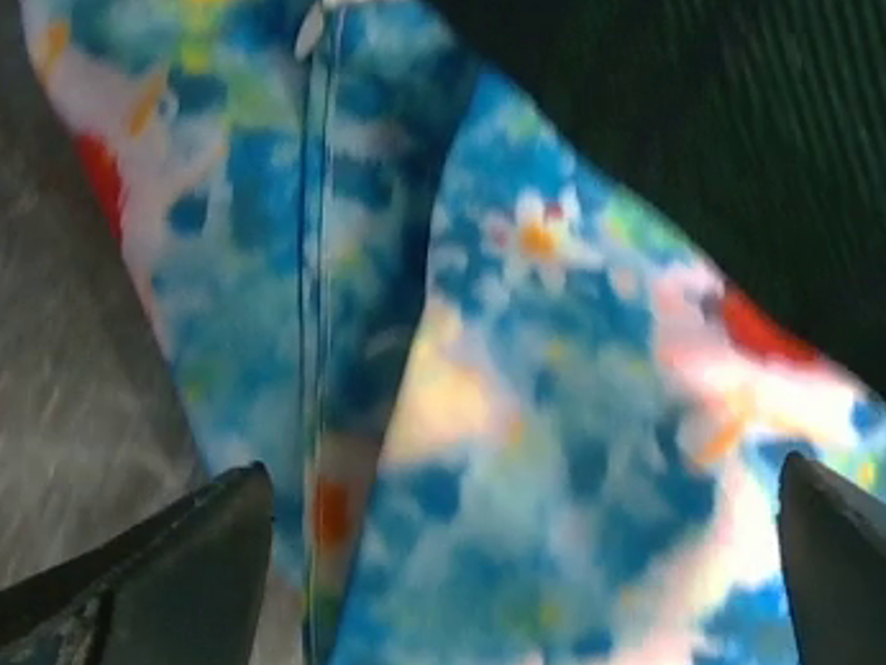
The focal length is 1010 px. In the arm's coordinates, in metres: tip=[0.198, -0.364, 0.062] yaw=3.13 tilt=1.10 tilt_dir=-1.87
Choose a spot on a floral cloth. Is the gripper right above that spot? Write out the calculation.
Floral cloth: at (515, 361)
Going straight down, the gripper lands at: (391, 495)
Gap right in the picture ≈ 0.004 m
Gap up in the picture ≈ 0.020 m
Picture right, in the arm's axes = (cos(yaw), sin(yaw)) = (cos(3.13), sin(3.13)) = (-1.000, 0.012)
Picture up, in the arm's axes = (-sin(yaw), cos(yaw)) = (-0.012, -1.000)
Move = gap right × picture right + gap up × picture up = 0.004 × (-1.000, 0.012) + 0.020 × (-0.012, -1.000) = (-0.004, -0.020) m
Goal = tip + move = (0.198, -0.364) + (-0.004, -0.020) = (0.194, -0.384) m
Length of the move = √((-0.004)² + (-0.020)²) = 0.02040 m
Lined up (within 0.02 m)? 0.02040 ≥ 0.02, so no
